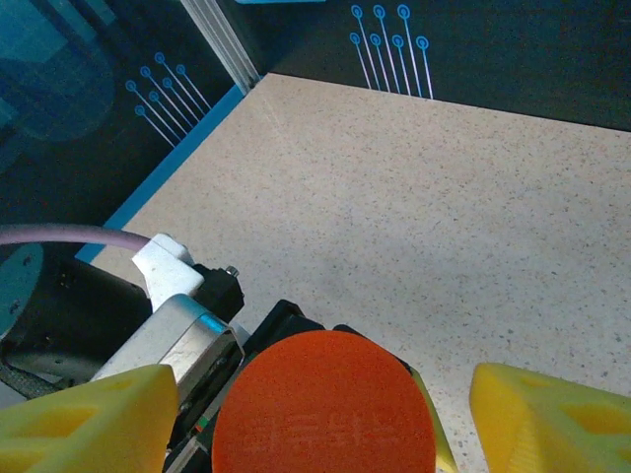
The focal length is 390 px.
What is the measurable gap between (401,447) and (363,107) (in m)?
0.574

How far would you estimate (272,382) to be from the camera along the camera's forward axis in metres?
0.089

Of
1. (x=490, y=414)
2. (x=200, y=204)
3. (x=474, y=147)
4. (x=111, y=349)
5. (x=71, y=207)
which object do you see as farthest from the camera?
(x=71, y=207)

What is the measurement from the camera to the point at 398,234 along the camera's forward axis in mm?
445

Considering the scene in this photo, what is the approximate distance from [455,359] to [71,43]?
27.47 inches

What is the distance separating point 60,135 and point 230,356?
661mm

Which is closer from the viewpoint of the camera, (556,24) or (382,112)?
(556,24)

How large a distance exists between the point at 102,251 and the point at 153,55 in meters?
0.360

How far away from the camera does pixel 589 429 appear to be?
70 millimetres

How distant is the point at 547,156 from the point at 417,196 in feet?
0.479

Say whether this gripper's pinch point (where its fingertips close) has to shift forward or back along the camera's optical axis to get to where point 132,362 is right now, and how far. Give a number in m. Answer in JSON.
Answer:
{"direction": "forward", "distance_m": 0.020}

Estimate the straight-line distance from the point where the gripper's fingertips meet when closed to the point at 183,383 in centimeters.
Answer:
4.6

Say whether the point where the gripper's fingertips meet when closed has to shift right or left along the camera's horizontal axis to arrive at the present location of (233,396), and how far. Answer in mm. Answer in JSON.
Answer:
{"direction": "left", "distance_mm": 21}

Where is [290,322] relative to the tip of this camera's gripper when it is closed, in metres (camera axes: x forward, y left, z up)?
(0.097, 0.014, -0.006)

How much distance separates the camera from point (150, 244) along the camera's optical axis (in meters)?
0.147

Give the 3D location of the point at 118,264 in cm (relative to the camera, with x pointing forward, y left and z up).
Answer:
(62.3, 32.2, -3.9)

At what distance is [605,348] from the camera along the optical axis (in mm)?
309

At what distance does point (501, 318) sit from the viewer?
35.2 centimetres

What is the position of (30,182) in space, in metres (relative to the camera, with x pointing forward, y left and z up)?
(0.619, 0.465, 0.094)

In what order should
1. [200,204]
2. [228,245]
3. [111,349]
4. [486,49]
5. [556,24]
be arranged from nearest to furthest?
1. [111,349]
2. [556,24]
3. [486,49]
4. [228,245]
5. [200,204]

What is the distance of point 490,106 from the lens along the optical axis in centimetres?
48.9

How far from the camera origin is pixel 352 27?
1.747 ft

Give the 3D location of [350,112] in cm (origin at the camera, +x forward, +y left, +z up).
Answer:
(59.8, -5.2, 19.8)

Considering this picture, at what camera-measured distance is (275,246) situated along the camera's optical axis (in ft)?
1.671

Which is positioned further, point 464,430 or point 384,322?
point 384,322

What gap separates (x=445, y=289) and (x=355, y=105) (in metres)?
0.344

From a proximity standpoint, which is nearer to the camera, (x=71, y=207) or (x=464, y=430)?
(x=464, y=430)
